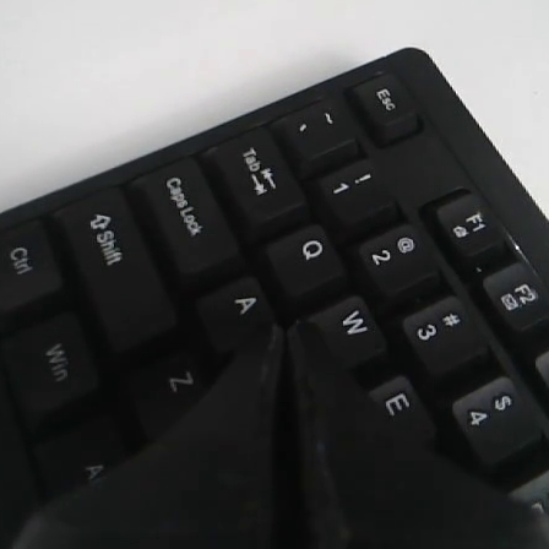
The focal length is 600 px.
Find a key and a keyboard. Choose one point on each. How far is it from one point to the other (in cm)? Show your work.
Key: at (120, 280), depth ≈ 13.3 cm
Keyboard: at (354, 208), depth ≈ 14.1 cm
Difference in the image plane ≈ 5.5 cm
Depth difference = 14.1 - 13.3 = 0.8 cm
Distance = √(difference in the image plane² + depth difference²) = √(5.5² + 0.8²) = 5.6 cm
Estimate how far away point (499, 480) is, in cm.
11.9
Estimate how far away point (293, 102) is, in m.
0.156
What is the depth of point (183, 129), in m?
0.171
